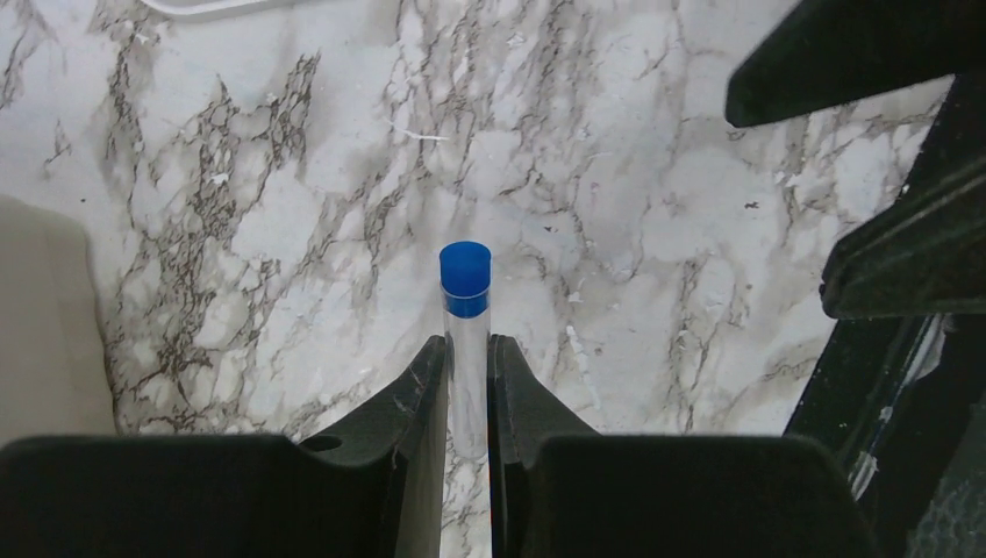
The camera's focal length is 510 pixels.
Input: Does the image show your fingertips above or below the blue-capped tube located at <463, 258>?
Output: below
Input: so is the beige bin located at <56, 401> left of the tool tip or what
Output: yes
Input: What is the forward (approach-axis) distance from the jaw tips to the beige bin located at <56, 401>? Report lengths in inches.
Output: 1.2in
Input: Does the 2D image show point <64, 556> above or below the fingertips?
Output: below
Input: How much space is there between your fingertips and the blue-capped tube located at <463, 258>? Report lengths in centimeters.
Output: 3.7cm
